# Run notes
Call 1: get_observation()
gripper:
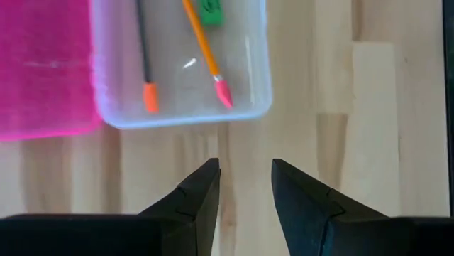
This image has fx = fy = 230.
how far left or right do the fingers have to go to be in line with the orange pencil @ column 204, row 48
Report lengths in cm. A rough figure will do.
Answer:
3 cm left to line up with the orange pencil @ column 204, row 48.
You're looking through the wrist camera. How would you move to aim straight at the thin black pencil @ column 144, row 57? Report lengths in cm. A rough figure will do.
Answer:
Move 9 cm left and 5 cm up.
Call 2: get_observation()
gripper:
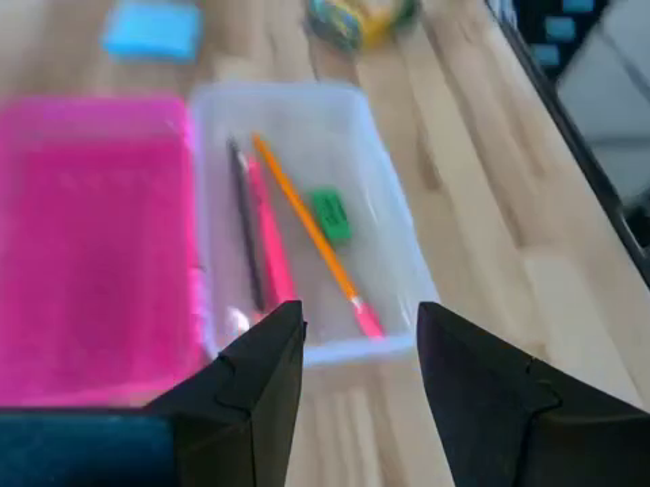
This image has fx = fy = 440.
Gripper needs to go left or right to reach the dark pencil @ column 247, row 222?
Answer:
I'd say left.
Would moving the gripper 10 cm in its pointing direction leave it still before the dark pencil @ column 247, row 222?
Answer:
Yep
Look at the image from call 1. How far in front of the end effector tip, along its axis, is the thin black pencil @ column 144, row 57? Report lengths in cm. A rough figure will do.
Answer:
12 cm more.
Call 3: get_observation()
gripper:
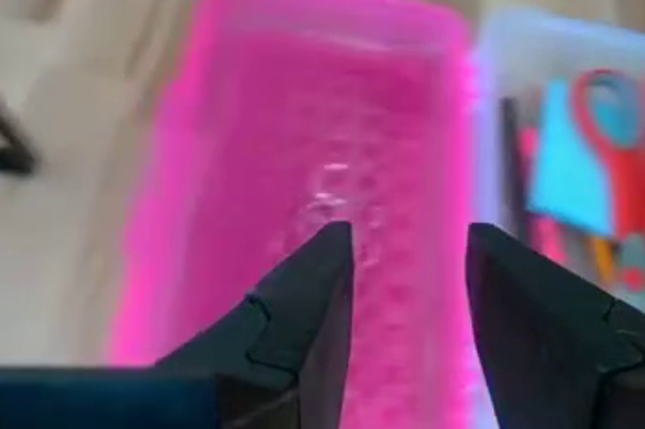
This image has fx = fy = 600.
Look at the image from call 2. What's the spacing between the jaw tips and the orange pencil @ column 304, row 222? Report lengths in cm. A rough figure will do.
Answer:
Approximately 20 cm.
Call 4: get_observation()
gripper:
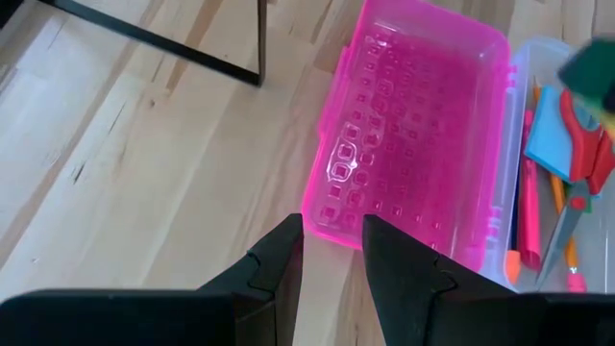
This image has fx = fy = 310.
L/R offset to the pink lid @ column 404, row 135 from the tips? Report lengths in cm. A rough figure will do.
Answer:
My estimate is 7 cm right.
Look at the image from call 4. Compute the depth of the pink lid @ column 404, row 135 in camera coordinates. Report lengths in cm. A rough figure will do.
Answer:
Its depth is about 26 cm.
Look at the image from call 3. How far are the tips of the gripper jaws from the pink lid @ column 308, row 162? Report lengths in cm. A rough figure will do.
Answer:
Approximately 18 cm.
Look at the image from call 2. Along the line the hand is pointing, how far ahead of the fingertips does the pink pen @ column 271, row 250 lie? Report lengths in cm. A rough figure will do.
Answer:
17 cm more.
